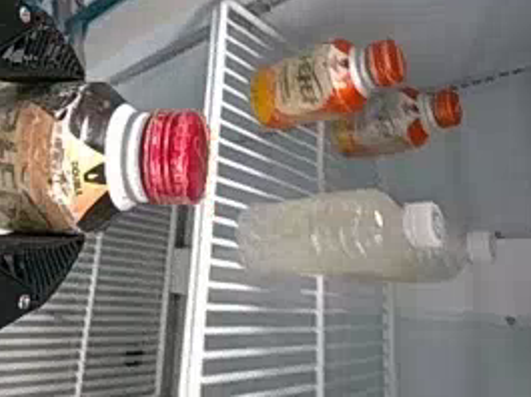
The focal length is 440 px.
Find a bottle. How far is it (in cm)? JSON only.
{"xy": [315, 87], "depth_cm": 35.8}
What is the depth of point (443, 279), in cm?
39.2
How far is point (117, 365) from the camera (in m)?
0.79
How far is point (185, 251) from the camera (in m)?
0.91
